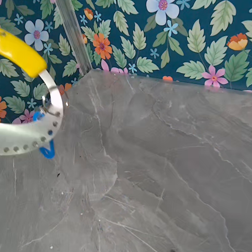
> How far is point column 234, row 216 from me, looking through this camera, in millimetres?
353 mm.
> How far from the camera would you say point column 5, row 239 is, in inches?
15.6 in or so.
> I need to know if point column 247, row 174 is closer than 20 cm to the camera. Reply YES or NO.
NO
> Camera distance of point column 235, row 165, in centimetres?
The depth is 41.5 cm.
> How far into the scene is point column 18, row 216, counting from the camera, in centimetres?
Somewhere near 42.8 cm.
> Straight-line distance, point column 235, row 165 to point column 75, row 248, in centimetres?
My estimate is 30.2 cm.
